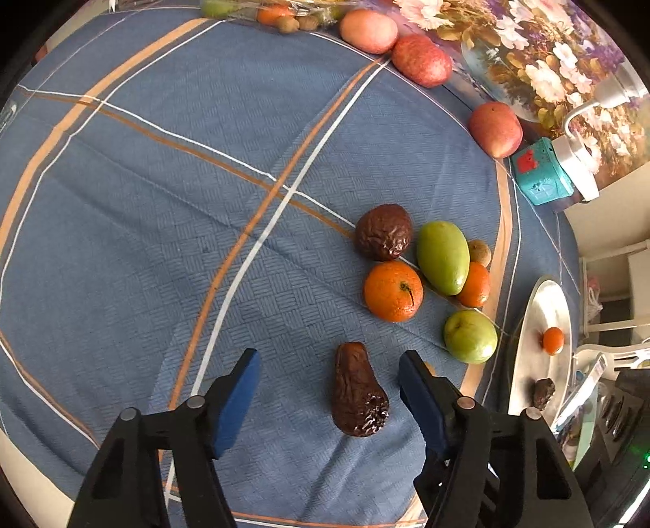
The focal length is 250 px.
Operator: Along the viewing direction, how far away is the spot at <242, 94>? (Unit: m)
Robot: That's 0.143 meters.
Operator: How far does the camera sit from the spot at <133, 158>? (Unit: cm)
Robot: 11.1 centimeters or so.
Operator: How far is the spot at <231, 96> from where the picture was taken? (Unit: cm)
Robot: Looks like 14.0 centimeters.
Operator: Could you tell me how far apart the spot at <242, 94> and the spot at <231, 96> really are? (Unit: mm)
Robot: It's about 9 millimeters.
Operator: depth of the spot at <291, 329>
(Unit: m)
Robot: The camera is 0.137 meters from the spot at <291, 329>.
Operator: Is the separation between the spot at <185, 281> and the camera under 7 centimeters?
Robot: no
